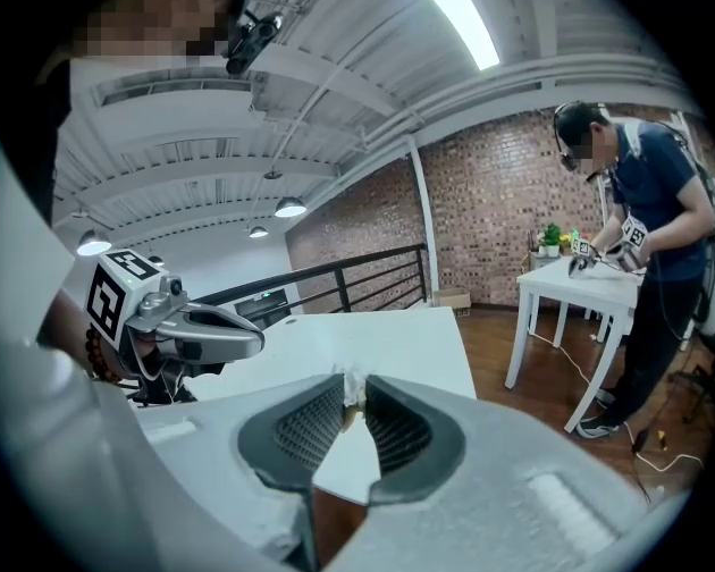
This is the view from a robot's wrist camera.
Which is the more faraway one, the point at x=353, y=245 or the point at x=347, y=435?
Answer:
The point at x=353, y=245 is the farther one.
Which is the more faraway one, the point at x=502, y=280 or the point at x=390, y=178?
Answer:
The point at x=390, y=178 is the farther one.
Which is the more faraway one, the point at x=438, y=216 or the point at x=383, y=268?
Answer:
The point at x=383, y=268 is the farther one.
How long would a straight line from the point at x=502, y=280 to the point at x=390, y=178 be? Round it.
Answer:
Around 2.3 m, point to point.
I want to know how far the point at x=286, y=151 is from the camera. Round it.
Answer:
Roughly 2.4 m from the viewpoint.
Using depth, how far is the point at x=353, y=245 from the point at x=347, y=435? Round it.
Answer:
About 3.6 m.
